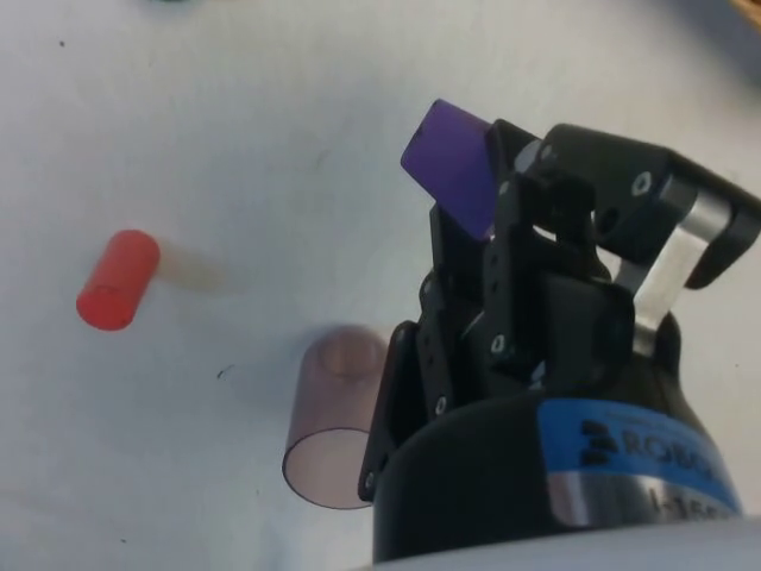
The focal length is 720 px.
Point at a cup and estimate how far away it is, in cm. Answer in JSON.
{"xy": [337, 419], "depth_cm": 38.5}
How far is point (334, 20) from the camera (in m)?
0.350
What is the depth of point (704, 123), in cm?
38.0
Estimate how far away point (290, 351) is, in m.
0.475
